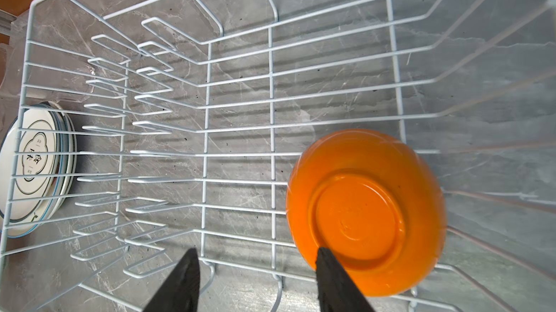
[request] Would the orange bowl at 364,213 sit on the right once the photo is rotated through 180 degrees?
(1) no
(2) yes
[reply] (1)
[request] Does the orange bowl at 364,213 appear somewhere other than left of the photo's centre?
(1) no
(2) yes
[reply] (2)
